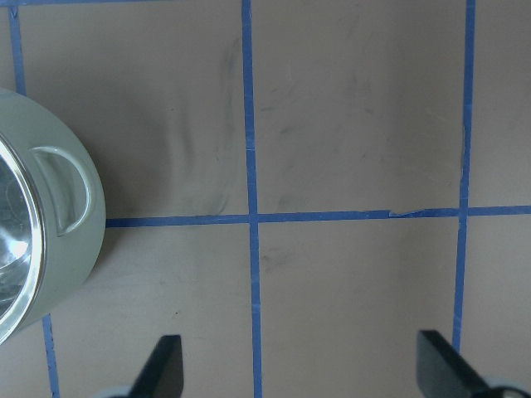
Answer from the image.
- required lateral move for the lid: Left
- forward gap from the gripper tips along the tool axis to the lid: 228 mm
